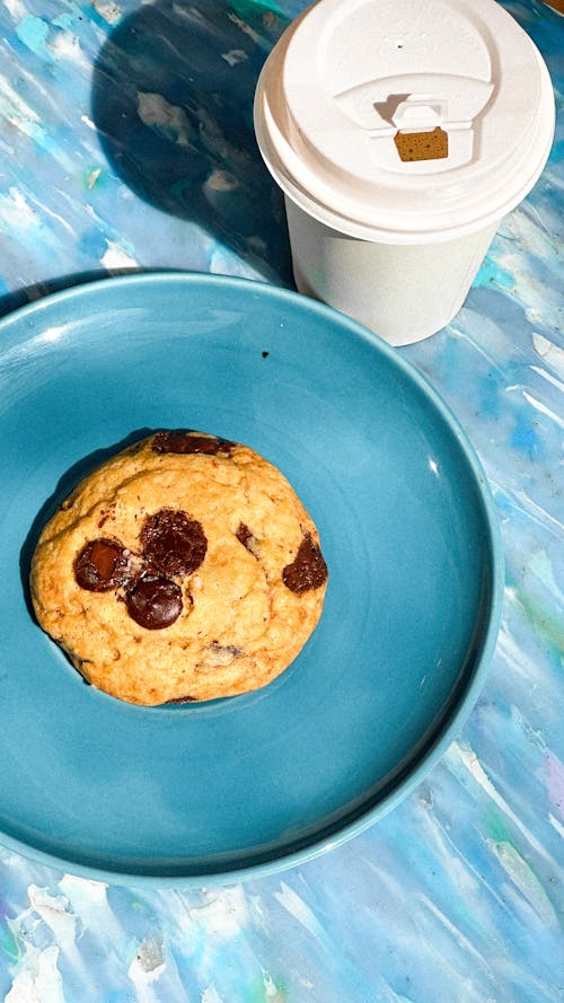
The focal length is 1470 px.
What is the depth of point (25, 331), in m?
0.47
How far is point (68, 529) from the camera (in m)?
0.44
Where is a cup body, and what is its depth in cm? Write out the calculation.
Location: (385, 276)
Endpoints: (292, 258), (468, 290)
Span in pixels = sqrt((468 - 292)^2 + (290 - 258)^2) = 179 px
Actual span ≈ 5.6 cm
Distance = focal length * actual span / span in pixels = 1470 * 5.6 / 179 = 46.0 cm
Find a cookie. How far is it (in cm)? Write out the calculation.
Location: (179, 572)
Endpoints: (33, 599), (319, 545)
Span in pixels = sqrt((319 - 33)^2 + (599 - 545)^2) = 291 px
Actual span ≈ 8.6 cm
Distance = focal length * actual span / span in pixels = 1470 * 8.6 / 291 = 43.4 cm
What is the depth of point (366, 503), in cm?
46.4
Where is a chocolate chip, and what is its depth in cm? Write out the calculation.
Location: (191, 443)
Endpoints: (152, 440), (234, 446)
Span in pixels = sqrt((234 - 152)^2 + (446 - 440)^2) = 82 px
Actual span ≈ 2.5 cm
Distance = focal length * actual span / span in pixels = 1470 * 2.5 / 82 = 44.8 cm
